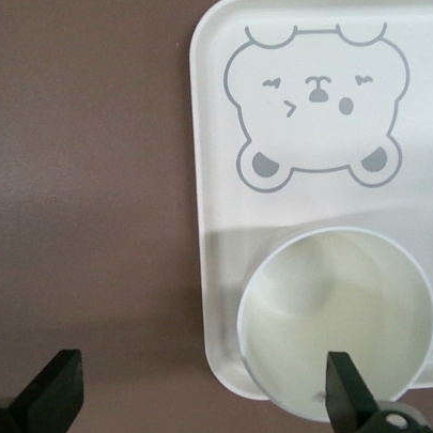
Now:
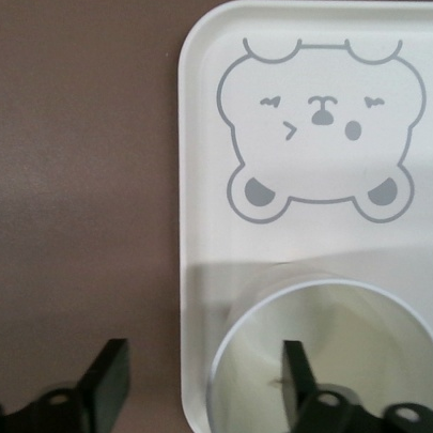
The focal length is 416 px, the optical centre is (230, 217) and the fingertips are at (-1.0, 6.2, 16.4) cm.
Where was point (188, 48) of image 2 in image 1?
[198, 38]
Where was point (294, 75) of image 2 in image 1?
[292, 58]
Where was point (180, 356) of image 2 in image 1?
[202, 313]
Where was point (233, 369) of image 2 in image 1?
[250, 319]
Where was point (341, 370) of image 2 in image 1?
[344, 318]
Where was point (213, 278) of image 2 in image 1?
[228, 243]
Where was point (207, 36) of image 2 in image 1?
[214, 27]
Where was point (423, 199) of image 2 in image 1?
[410, 164]
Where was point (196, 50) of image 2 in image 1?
[204, 39]
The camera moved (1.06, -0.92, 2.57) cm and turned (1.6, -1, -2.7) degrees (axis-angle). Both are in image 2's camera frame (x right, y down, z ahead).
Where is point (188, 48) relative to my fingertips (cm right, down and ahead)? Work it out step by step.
Same point in image 1: (198, 38)
Lens distortion: small
Corrected for the turn = (198, 38) rotated by (-1.6, 1, 2.7) degrees = (214, 51)
Disparity in x = 214 − 188 = 26 px
Pixels from centre = 214 − 230 = -16 px
Depth = (focal length × move right − pixels from centre × move ahead) ÷ disparity = (416 × 1.06 − (-16) × 2.57) ÷ 26 = (440.96 − (-41.12)) ÷ 26 = 482.08 ÷ 26 = 18.5 cm
Right of the camera = (x − centre x) × depth ÷ focal length = (188 − 230) × 18.5 ÷ 416 = -1.9 cm
Down from the camera = (y − centre y) × depth ÷ focal length = (48 − 217) × 18.5 ÷ 416 = -7.5 cm
From the fingertips = (right, down, depth) − fingertips = (-1.9, -7.5, 18.5) − (-1.0, 6.2, 16.4) = (-0.9, -13.7, 2.1) cm
Would the fingertips close on that exact spot? no
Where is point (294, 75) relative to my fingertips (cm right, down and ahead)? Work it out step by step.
Same point in image 1: (292, 58)
Lens distortion: small
Corrected for the turn = (292, 58) rotated by (-1.6, 1, 2.7) degrees = (306, 74)
Disparity in x = 306 − 294 = 12 px
Pixels from centre = 306 − 230 = 76 px
Depth = (focal length × move right − pixels from centre × move ahead) ÷ disparity = (416 × 1.06 − 76 × 2.57) ÷ 12 = (440.96 − 195.32) ÷ 12 = 245.64 ÷ 12 = 20.5 cm
Right of the camera = (x − centre x) × depth ÷ focal length = (294 − 230) × 20.5 ÷ 416 = 3.2 cm
Down from the camera = (y − centre y) × depth ÷ focal length = (75 − 217) × 20.5 ÷ 416 = -7.0 cm
From the fingertips = (right, down, depth) − fingertips = (3.2, -7.0, 20.5) − (-1.0, 6.2, 16.4) = (4.2, -13.2, 4.1) cm
Would the fingertips close on that exact spot? no
